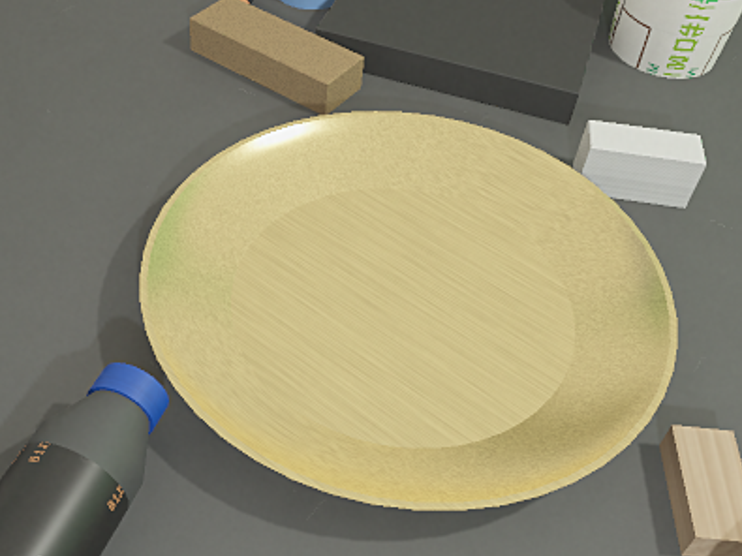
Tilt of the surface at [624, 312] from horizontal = 28 degrees
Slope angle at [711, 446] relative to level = 0 degrees
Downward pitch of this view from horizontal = 46 degrees
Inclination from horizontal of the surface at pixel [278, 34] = 0 degrees
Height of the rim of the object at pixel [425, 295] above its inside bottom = 0.021 m
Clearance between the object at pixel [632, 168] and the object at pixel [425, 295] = 0.015 m
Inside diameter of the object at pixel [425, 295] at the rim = 0.240 m
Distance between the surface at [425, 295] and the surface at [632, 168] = 0.144 m
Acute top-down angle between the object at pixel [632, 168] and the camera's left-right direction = 6 degrees
